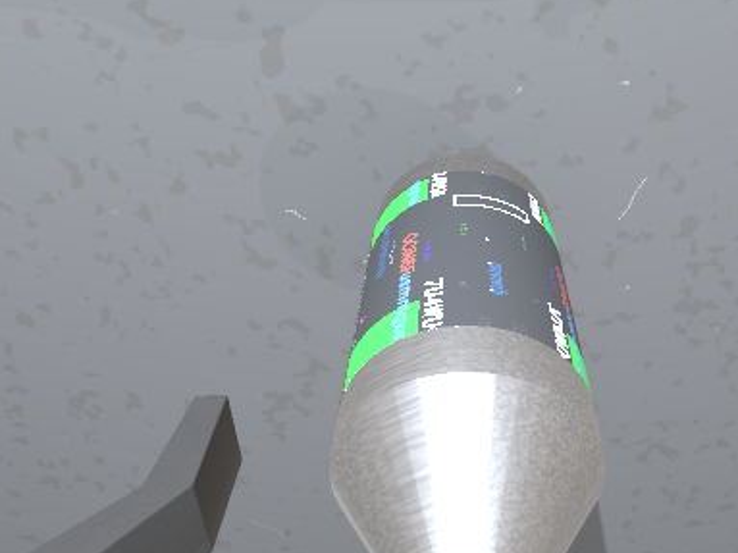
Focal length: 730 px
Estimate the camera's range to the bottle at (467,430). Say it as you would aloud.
one hundred fifty-seven millimetres

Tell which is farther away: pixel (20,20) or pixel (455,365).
pixel (20,20)

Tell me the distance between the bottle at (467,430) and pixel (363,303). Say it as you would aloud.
seventy-four millimetres

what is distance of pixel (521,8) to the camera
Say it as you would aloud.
two hundred thirty-seven millimetres

